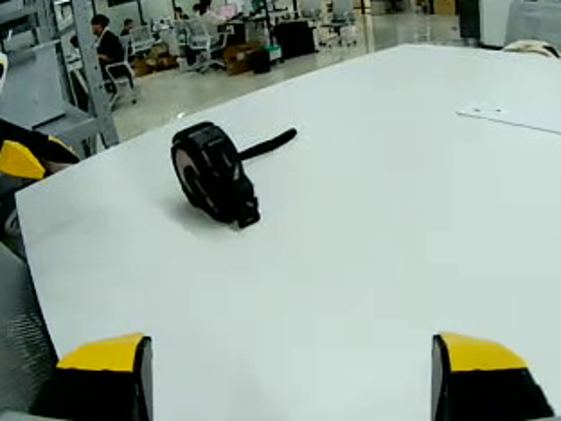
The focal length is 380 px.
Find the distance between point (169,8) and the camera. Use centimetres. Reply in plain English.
Somewhere near 532.2 centimetres.
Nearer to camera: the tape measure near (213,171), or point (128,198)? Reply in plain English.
The tape measure near (213,171) is closer to the camera.
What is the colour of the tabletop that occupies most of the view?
White.
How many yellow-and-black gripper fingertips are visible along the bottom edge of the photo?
There are two yellow-and-black gripper fingertips along the bottom edge.
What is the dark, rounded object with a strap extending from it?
It appears to be a black tape measure with a wrist strap.
